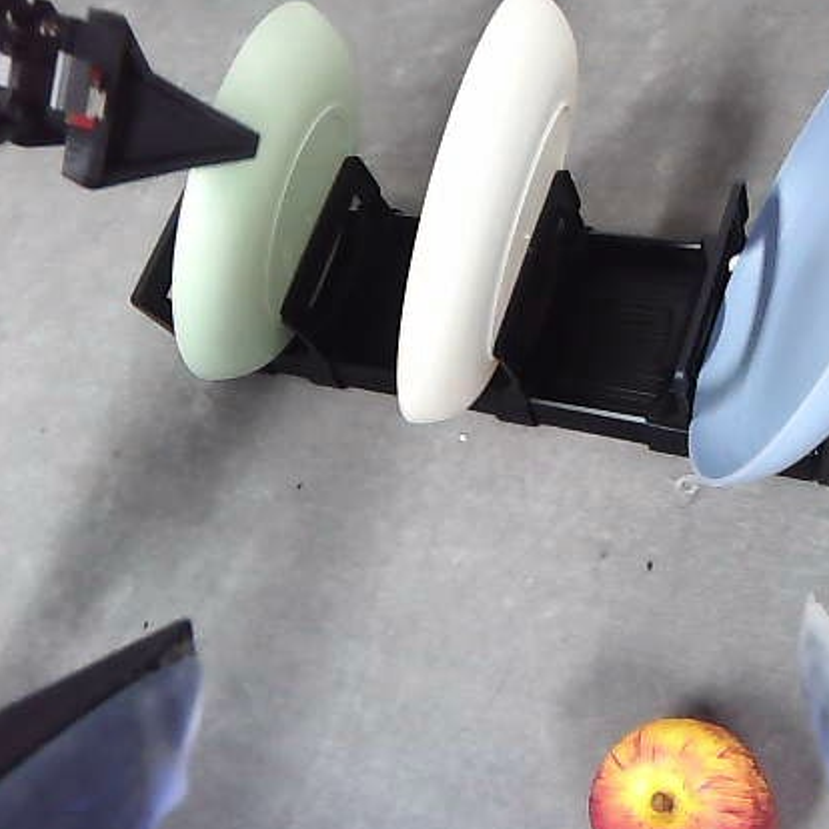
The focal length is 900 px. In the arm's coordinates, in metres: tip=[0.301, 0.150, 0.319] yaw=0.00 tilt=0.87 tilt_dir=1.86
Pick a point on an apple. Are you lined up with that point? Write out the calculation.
Apple: at (683, 811)
Going straight down, the gripper lands at: (707, 811)
Error right in the image ~ -0.009 m
Error up in the image ~ 0.001 m
Image right, in the arm's axes = (cos(yaw), sin(yaw)) = (cos(0.00), sin(0.00)) = (1.000, 0.000)
Image up, in the arm's axes = (-sin(yaw), cos(yaw)) = (0.000, 1.000)
Move = error right * image right + error up * image up = -0.009 * (1.000, 0.000) + 0.001 * (0.000, 1.000) = (-0.009, 0.001) m
Goal = tip + move = (0.301, 0.150) + (-0.009, 0.001) = (0.292, 0.151) m
Distance to move = sqrt((-0.009)**2 + 0.001**2) = 0.009 m
Lined up (within 0.02 m)? 0.009 < 0.02, so yes
